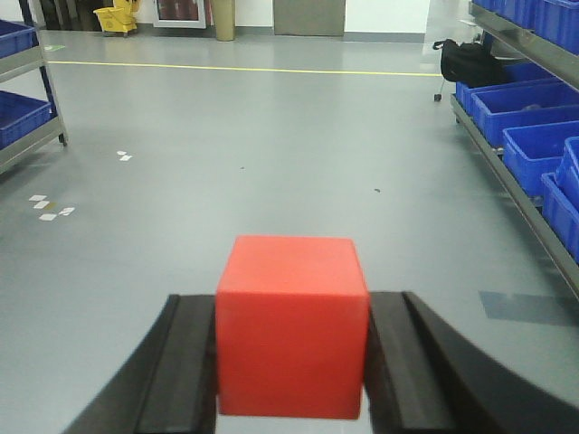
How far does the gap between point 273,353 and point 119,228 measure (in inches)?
75.51

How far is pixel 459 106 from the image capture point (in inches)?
96.44

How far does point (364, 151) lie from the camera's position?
246.4cm

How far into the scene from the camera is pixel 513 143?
5.677ft

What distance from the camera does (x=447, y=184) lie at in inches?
83.79

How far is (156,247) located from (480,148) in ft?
4.974

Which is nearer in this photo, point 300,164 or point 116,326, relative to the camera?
point 116,326

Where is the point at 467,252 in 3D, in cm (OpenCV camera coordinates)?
(66.1, 18.6, 169.6)

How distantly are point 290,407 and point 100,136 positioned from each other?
289.2 centimetres

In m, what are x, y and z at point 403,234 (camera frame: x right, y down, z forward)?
(0.452, 0.126, 1.797)

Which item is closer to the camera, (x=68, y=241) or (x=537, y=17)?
(x=537, y=17)

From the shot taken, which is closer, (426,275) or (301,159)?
(426,275)

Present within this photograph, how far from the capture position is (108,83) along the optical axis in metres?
3.625

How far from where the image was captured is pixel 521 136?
179.4cm

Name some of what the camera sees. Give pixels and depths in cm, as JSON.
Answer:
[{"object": "red block", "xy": [291, 339], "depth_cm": 10.5}]

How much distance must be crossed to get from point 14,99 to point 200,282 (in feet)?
5.448

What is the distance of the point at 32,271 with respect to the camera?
65.65 inches

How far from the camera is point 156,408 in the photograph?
0.265 feet
